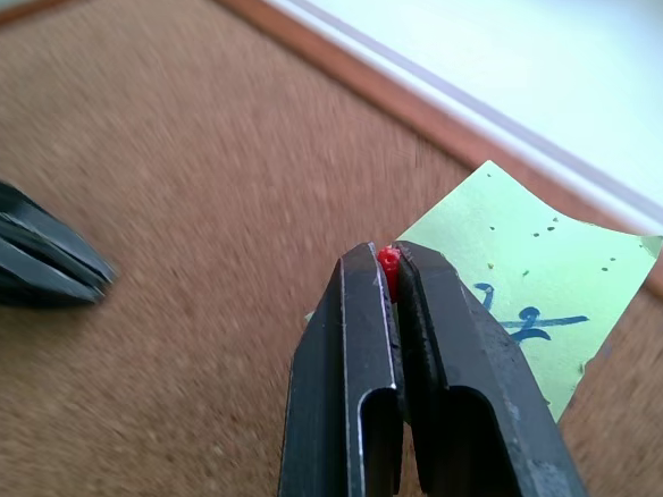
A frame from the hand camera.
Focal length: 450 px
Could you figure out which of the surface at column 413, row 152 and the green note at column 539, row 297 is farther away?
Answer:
The surface at column 413, row 152
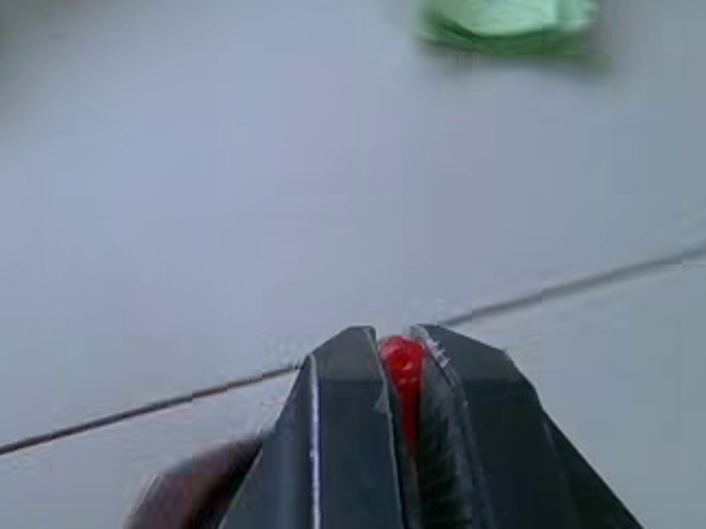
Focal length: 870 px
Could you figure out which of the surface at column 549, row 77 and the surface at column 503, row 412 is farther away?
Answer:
The surface at column 549, row 77
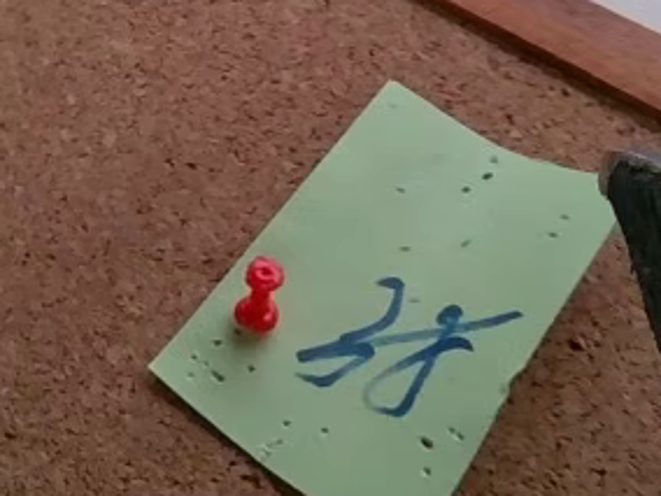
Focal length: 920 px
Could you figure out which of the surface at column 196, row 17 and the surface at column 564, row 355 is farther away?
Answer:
The surface at column 196, row 17
